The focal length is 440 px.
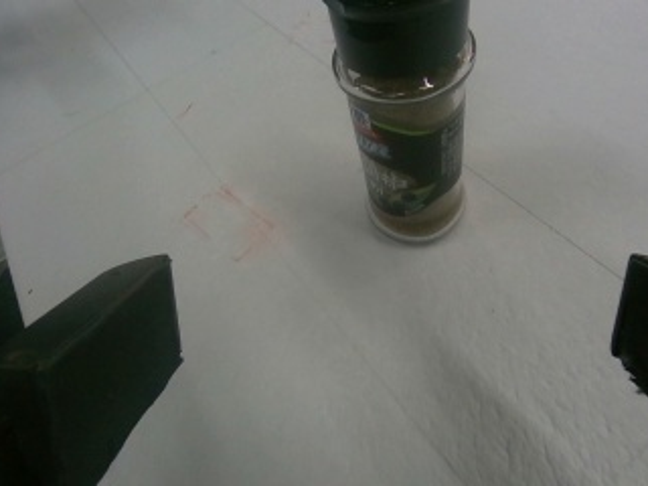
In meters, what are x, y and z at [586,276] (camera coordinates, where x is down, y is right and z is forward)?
(0.012, 0.098, 0.157)

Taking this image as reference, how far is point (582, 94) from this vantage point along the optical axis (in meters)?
0.205

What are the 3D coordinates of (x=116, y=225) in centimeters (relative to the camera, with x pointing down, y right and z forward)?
(-0.9, -10.3, 22.5)

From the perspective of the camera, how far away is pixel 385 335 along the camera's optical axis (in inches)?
6.40

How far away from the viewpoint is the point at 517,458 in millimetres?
131

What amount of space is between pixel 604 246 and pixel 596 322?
33 millimetres

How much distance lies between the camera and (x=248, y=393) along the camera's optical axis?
0.163m

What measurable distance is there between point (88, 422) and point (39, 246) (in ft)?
0.652

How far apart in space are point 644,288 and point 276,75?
0.234m

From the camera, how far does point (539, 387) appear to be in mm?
140

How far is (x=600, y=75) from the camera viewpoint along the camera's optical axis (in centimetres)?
20.9

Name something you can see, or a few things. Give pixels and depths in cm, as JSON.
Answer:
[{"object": "spice jar", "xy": [406, 122], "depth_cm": 12.7}, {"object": "table", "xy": [582, 122], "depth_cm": 19.6}]

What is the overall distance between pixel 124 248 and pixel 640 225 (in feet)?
0.738

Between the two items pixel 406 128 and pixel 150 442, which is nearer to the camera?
pixel 406 128

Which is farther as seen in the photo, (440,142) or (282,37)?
(282,37)

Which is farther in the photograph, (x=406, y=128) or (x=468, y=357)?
(x=468, y=357)

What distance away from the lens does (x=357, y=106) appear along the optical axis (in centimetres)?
13.1

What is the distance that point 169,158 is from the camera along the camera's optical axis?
0.245 m
